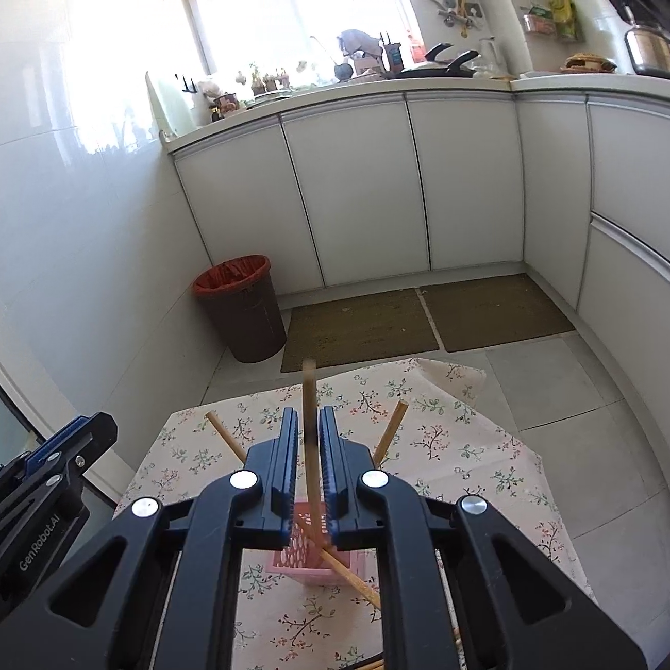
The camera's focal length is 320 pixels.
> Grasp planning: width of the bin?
I'd put it at 227 millimeters.
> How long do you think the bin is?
That's around 371 millimeters.
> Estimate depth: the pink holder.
Depth: 253 millimeters.
